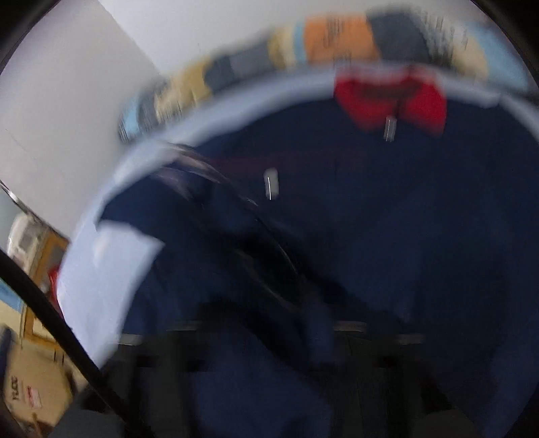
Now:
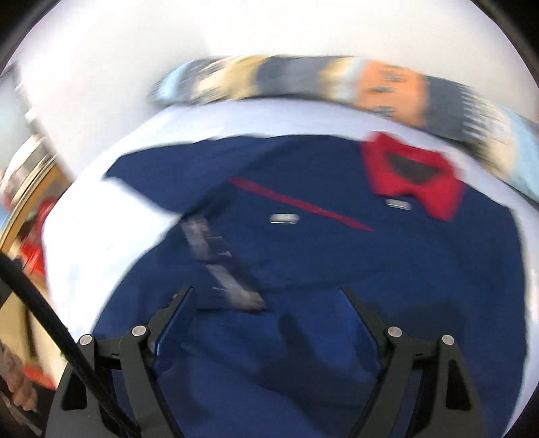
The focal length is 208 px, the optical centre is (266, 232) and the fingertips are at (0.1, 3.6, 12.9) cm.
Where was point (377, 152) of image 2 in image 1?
[347, 91]
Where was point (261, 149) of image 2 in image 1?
[236, 137]
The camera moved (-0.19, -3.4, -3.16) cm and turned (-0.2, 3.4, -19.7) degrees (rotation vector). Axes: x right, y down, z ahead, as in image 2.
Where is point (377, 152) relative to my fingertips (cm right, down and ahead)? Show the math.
In image 1: (347, 91)
Lens distortion: too large to triangulate
Depth by eye ≈ 26.4 cm
Right of the camera ≈ 16.7 cm
Down from the camera ≈ -12.1 cm
From the fingertips = (right, down, depth) - fingertips = (16.7, -12.1, 26.4) - (0.1, 3.6, 12.9) = (16.6, -15.7, 13.5) cm
Between the fingers? no
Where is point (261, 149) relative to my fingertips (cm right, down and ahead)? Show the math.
In image 1: (236, 137)
Lens distortion: too large to triangulate
Depth by eye ≈ 30.3 cm
Right of the camera ≈ -0.9 cm
Down from the camera ≈ -12.8 cm
From the fingertips = (right, down, depth) - fingertips = (-0.9, -12.8, 30.3) - (0.1, 3.6, 12.9) = (-1.0, -16.4, 17.4) cm
Between the fingers? no
